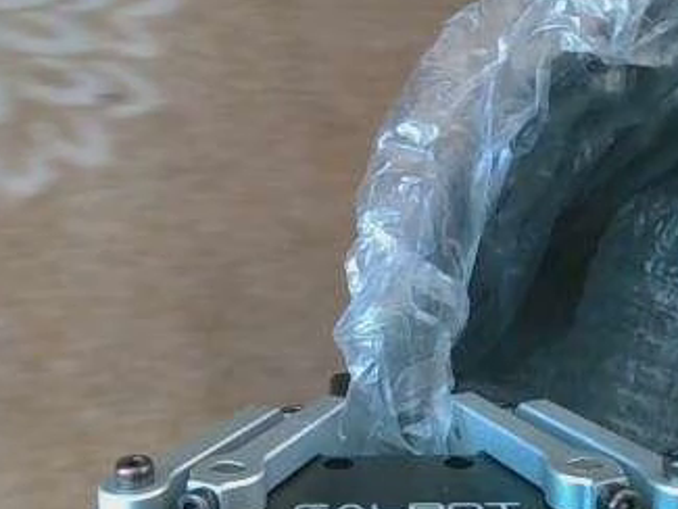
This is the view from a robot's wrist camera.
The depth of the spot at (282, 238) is 55 cm.
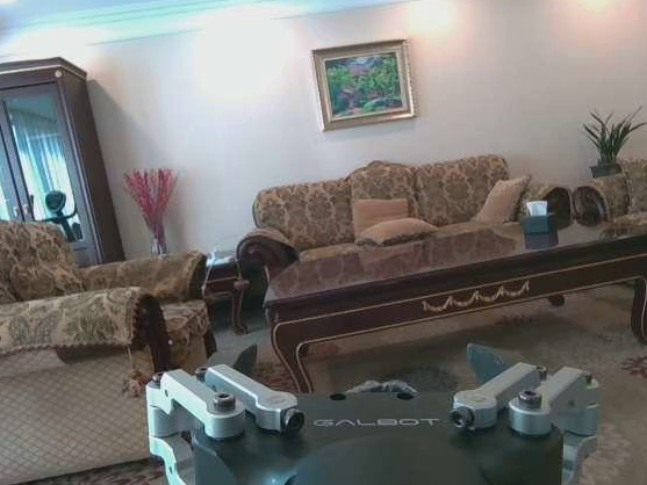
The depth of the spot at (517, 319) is 256 cm.
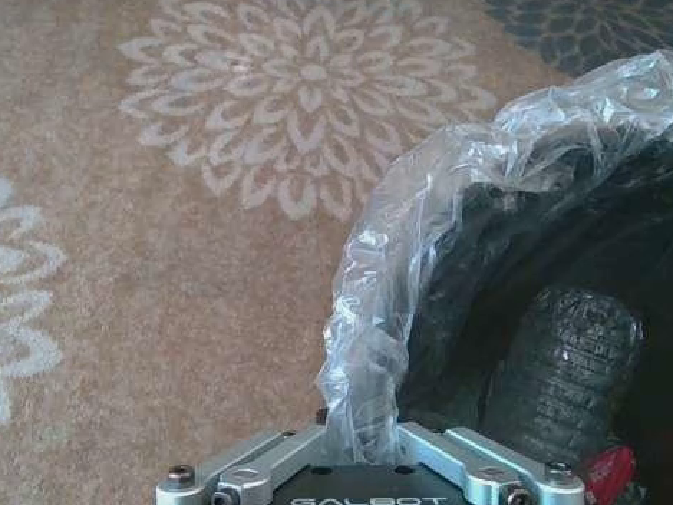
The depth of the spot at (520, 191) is 19 cm.
